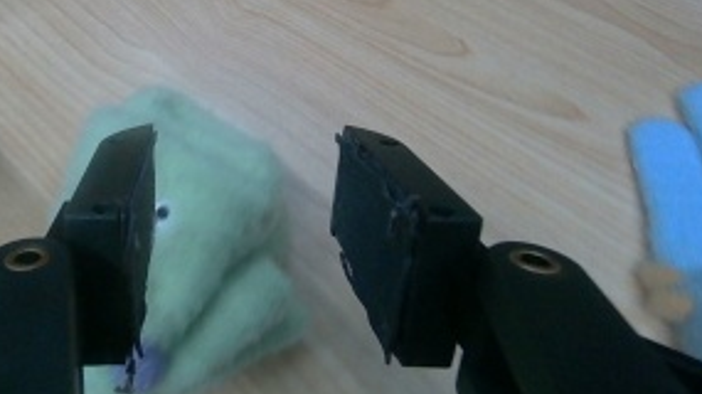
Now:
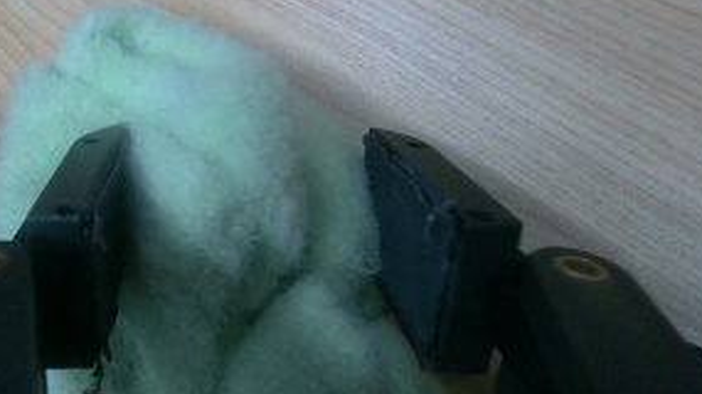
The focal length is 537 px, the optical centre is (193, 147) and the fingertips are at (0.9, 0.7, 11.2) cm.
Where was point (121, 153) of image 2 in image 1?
[148, 154]
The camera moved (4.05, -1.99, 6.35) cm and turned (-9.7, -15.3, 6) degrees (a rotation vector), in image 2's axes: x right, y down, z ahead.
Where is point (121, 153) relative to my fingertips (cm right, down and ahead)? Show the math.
In image 1: (148, 154)
Lens distortion: small
With the camera's turn undone = (148, 154) rotated by (9.7, 15.3, -6) degrees = (289, 59)
Shift in x = 289 - 121 = 168 px
Pixels from centre = 289 - 193 = 96 px
Depth = (focal length * move right - pixels from centre * move ahead) / shift = (537 * 4.05 - 96 * 6.35) / 168 = (2174.85 - 609.6) / 168 = 1565.25 / 168 = 9.3 cm
Right of the camera = (x - centre x) * depth / focal length = (121 - 193) * 9.3 / 537 = -1.2 cm
Down from the camera = (y - centre y) * depth / focal length = (153 - 147) * 9.3 / 537 = 0.1 cm
From the fingertips = (right, down, depth) - fingertips = (-1.2, 0.1, 9.3) - (0.9, 0.7, 11.2) = (-2.1, -0.6, -1.9) cm
Between the fingers? maybe
